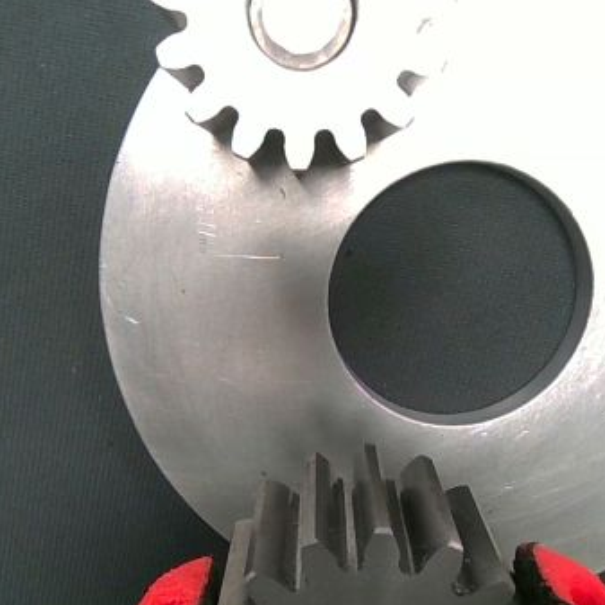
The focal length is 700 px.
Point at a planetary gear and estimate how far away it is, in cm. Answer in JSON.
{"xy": [302, 45], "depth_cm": 9.6}
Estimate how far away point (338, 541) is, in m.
0.086
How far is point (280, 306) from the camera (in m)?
0.134
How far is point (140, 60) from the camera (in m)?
0.126
